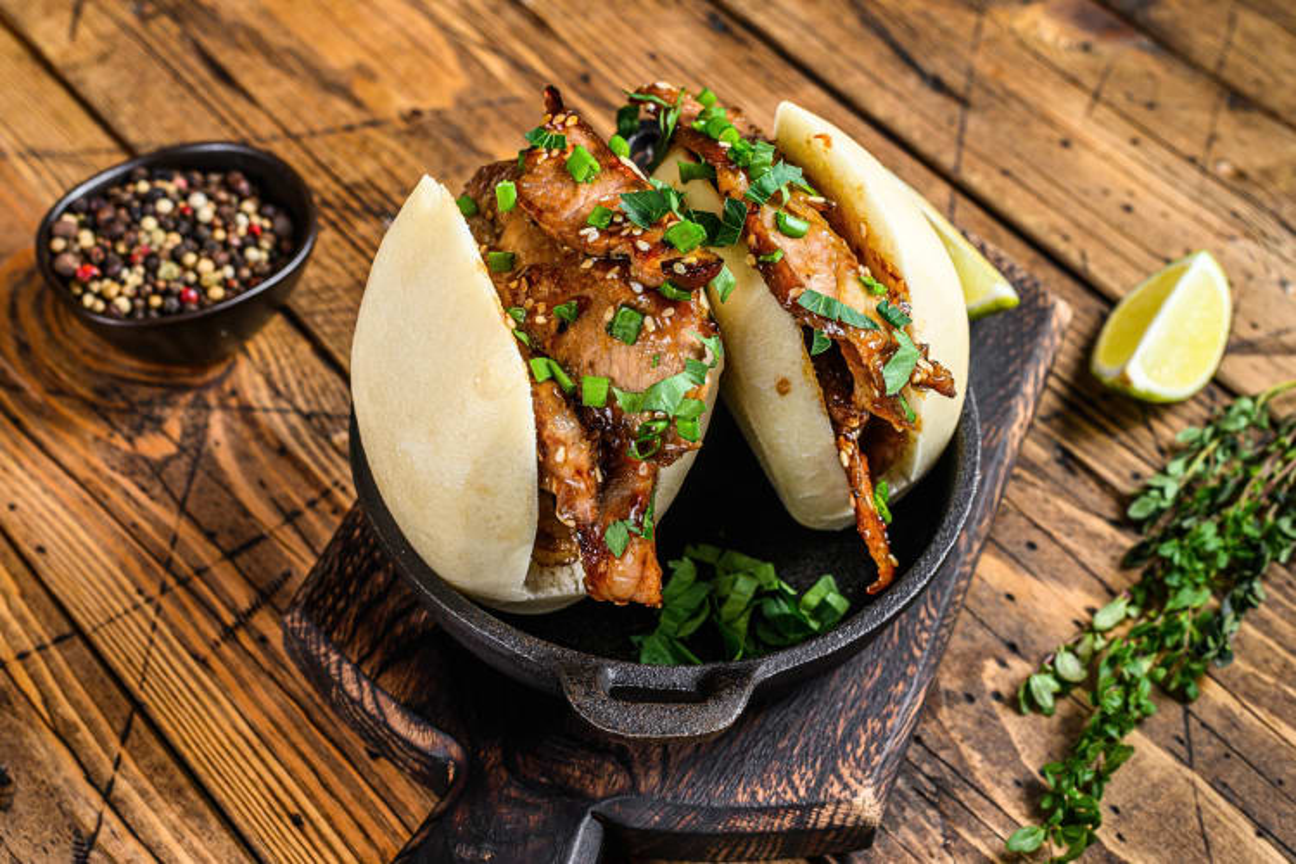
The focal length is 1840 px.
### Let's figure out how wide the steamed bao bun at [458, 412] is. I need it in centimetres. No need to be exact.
It measures about 8 centimetres.

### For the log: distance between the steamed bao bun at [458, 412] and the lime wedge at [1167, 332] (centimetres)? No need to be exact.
~26 centimetres

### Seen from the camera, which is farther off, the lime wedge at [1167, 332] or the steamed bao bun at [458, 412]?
The lime wedge is more distant.

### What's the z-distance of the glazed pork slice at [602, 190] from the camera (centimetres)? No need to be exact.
About 42 centimetres.

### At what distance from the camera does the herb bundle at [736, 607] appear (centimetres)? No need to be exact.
46 centimetres from the camera.

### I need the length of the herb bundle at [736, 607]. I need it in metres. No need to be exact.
around 0.05 metres

